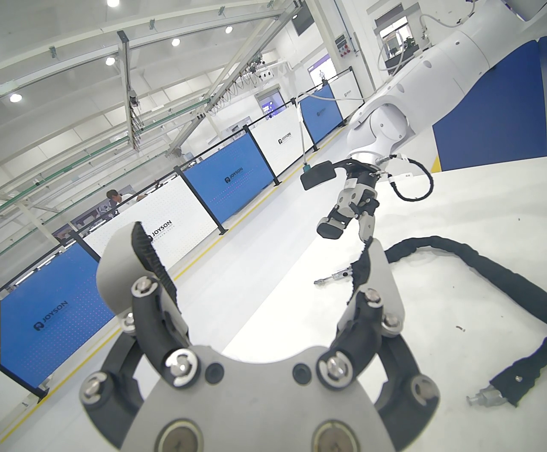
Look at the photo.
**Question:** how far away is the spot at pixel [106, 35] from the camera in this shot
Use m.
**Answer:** I'd say 3.007 m.

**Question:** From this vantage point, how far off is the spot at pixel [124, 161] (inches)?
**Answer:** That's 214.5 in.

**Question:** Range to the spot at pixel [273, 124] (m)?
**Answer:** Roughly 3.856 m from the viewpoint.

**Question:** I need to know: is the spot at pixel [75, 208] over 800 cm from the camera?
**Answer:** Nope

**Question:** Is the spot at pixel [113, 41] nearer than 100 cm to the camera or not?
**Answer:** Nope

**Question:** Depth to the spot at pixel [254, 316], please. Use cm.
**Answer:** The camera is 52.4 cm from the spot at pixel [254, 316].

